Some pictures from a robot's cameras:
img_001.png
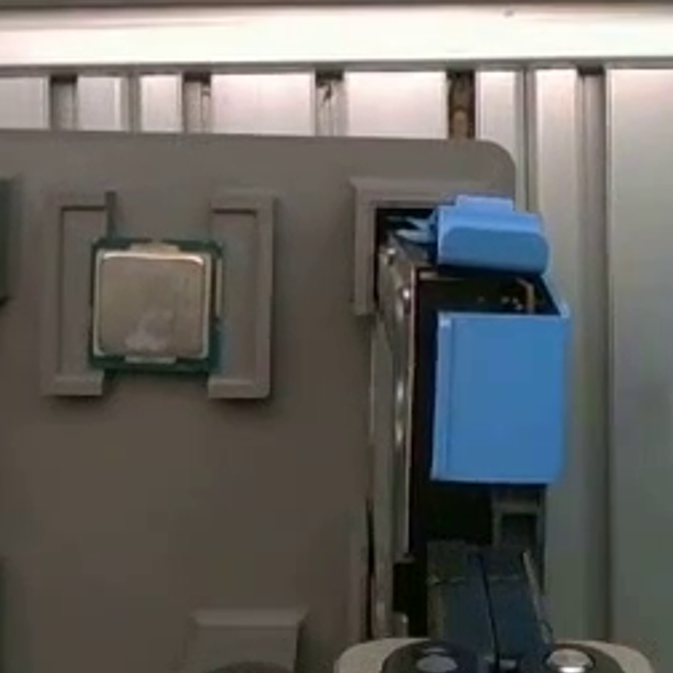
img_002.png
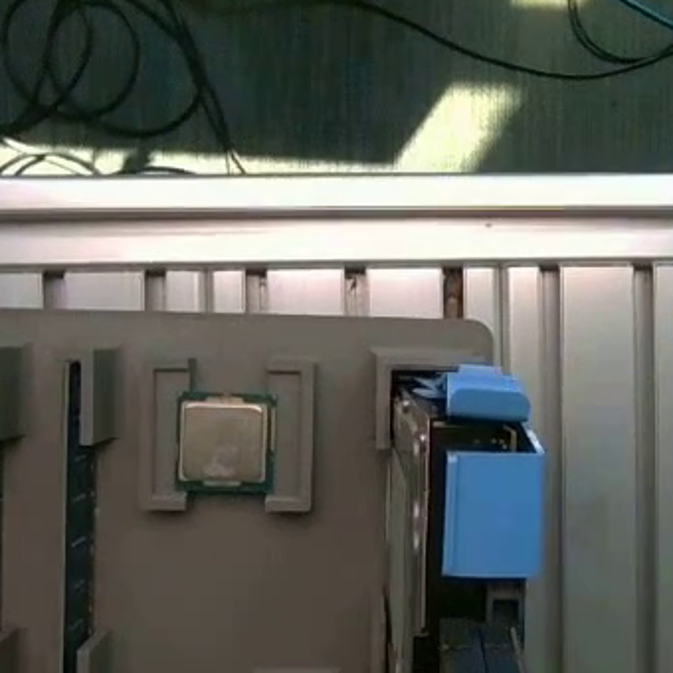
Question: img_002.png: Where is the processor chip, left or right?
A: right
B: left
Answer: B

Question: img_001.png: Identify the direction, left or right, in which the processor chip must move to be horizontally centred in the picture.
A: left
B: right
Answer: B

